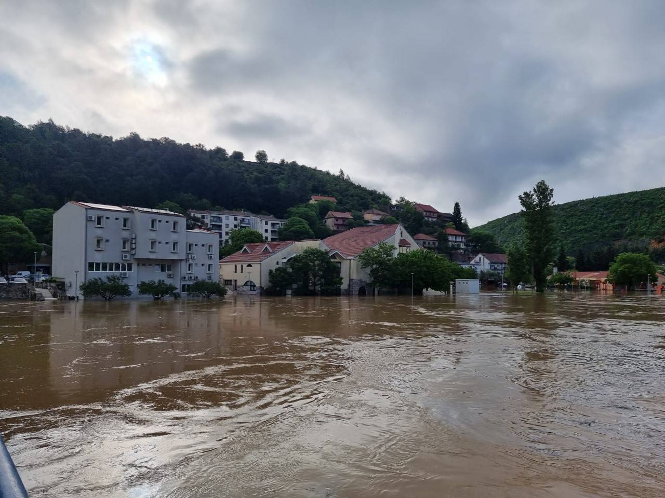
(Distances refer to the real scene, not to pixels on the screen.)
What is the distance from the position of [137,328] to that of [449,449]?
55.3 ft

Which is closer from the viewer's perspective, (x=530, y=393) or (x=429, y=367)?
(x=530, y=393)

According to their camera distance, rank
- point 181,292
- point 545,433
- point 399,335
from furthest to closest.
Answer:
point 181,292, point 399,335, point 545,433

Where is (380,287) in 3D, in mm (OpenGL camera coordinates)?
(5693, -4636, -55906)

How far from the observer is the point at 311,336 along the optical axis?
685 inches

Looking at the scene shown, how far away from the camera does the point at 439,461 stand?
584 cm

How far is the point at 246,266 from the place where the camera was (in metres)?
54.8

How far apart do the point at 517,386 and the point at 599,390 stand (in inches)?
60.5

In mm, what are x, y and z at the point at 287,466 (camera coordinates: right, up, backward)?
(-551, -2636, -5660)

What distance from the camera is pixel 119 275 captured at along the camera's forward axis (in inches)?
1697

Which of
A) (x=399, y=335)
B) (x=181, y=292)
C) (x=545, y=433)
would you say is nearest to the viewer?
(x=545, y=433)

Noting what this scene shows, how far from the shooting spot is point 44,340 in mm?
15875

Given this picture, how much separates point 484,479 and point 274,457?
254 cm

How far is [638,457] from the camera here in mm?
5949

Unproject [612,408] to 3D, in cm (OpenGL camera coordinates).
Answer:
(483, -276, -805)

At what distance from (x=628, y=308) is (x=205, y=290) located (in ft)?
120

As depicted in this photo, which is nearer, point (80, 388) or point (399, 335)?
point (80, 388)

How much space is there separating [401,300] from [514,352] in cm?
3218

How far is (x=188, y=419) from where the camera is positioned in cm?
729

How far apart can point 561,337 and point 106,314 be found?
23632 mm

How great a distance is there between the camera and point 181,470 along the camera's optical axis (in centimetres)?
552

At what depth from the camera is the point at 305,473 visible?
5473 mm
